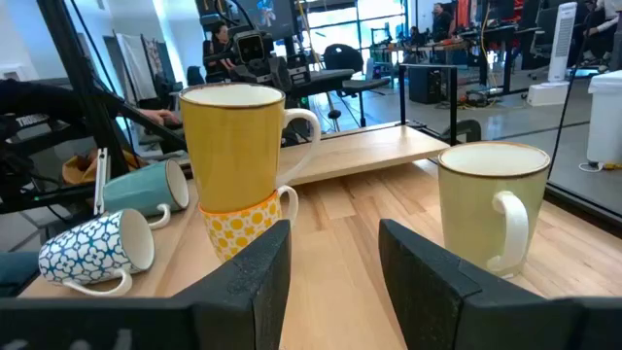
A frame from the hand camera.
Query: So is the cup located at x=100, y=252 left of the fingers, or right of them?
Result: left
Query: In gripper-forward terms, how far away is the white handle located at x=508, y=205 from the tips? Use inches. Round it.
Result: Approx. 5 inches.
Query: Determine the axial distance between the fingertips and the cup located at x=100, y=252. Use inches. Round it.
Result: 8 inches or so.
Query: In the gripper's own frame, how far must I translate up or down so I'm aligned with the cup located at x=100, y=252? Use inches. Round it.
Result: It's 6 inches down.
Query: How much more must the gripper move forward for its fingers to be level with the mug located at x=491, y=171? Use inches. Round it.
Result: About 6 inches.
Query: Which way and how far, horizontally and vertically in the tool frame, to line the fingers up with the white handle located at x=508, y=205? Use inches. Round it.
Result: You'd move 6 inches right and 2 inches down.
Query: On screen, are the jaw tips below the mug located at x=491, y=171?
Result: Yep.
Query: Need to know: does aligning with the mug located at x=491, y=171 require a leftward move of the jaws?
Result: nope
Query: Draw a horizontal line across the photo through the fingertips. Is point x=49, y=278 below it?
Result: Yep.
